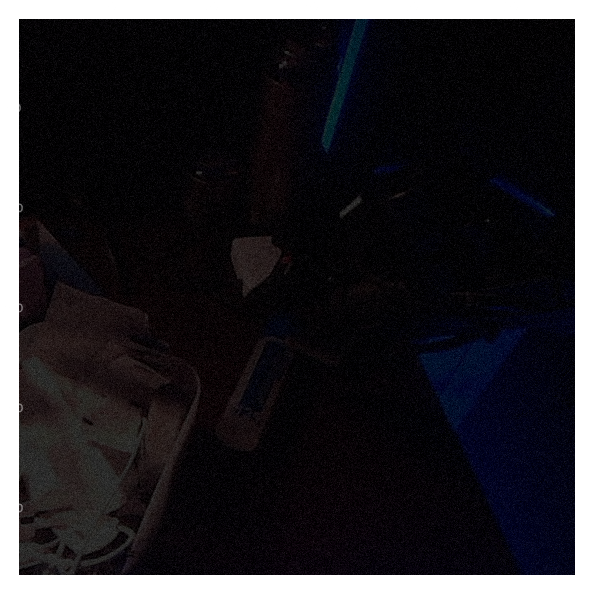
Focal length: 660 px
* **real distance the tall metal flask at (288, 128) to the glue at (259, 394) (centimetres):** 27.6
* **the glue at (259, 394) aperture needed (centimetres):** 3.8
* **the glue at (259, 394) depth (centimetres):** 59.8
